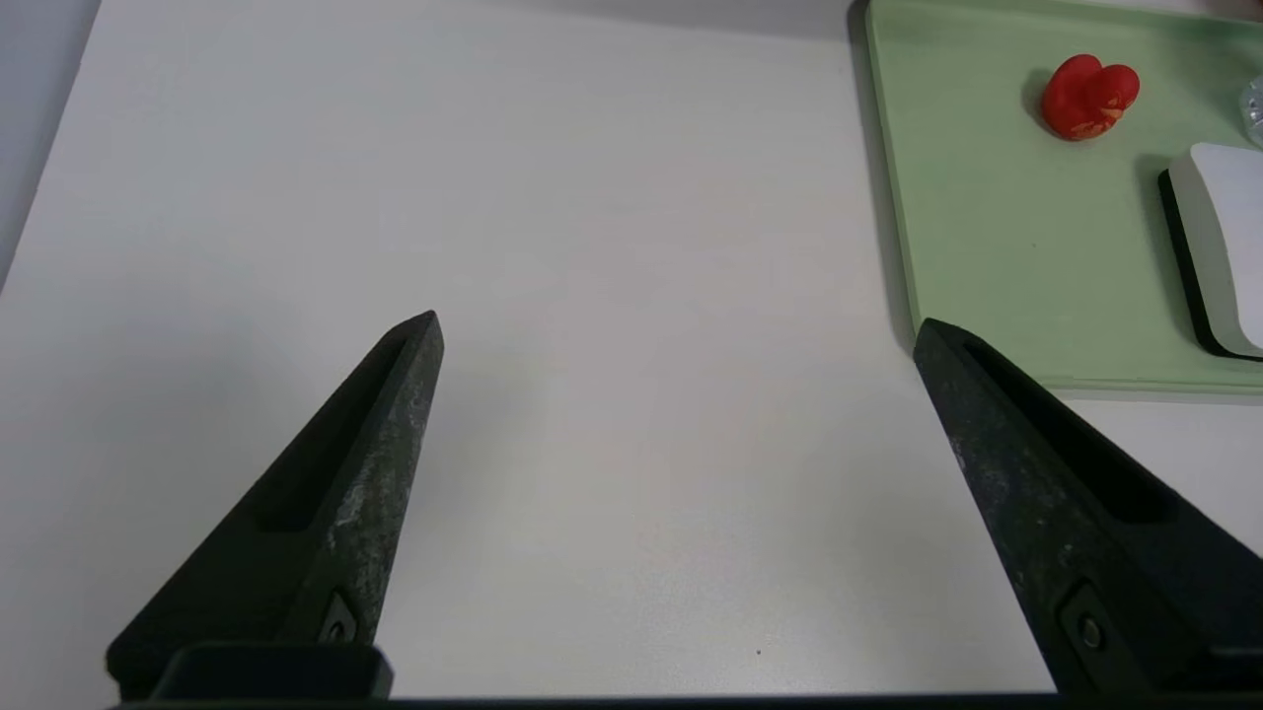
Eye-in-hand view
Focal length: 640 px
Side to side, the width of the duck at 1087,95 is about 0.047 m.
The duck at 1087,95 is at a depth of 0.364 m.
